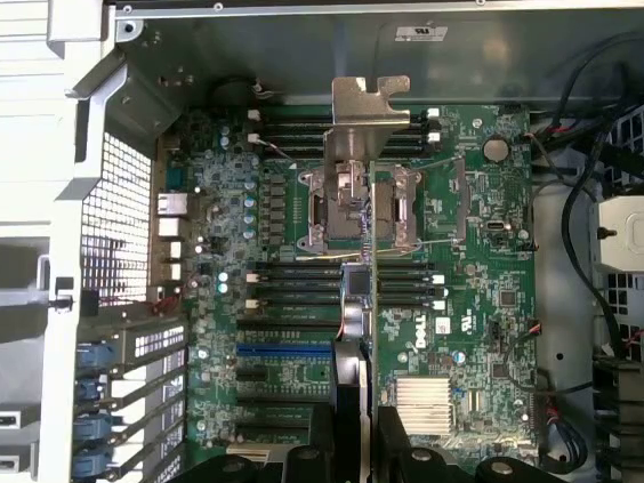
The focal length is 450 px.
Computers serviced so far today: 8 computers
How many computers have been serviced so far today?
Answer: 8 computers
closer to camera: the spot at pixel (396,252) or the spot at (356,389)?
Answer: The spot at (356,389)
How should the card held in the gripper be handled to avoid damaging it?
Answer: Hold it by its edges or bracket and avoid touching the electronic parts.
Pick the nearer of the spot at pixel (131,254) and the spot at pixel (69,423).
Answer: The spot at pixel (69,423)
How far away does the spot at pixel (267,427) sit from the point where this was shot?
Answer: 36.2 centimeters
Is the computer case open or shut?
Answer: Open
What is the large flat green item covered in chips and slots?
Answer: A computer motherboard
